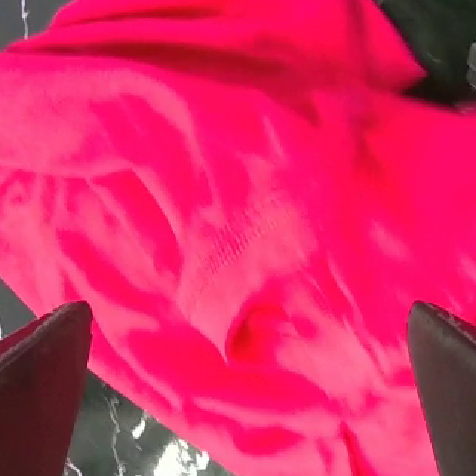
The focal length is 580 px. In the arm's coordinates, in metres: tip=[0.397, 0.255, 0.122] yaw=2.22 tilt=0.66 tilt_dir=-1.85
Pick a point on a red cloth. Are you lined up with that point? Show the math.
Red cloth: pixel (203, 160)
Going straight down, the gripper lands at: (326, 233)
Error right in the image ≈ -0.042 m
Error up in the image ≈ 0.024 m
Image right, in the arm's axes = (cos(yaw), sin(yaw)) = (cos(2.22), sin(2.22)) = (-0.605, 0.797)
Image up, in the arm's axes = (-sin(yaw), cos(yaw)) = (-0.797, -0.605)
Move = error right × image right + error up × image up = -0.042 × (-0.605, 0.797) + 0.024 × (-0.797, -0.605) = (0.006, -0.048) m
Goal = tip + move = (0.397, 0.255) + (0.006, -0.048) = (0.403, 0.207) m
Length of the move = √(0.006² + (-0.048)²) = 0.048 m
Lined up (within 0.02 m)? 0.048 ≥ 0.02, so no
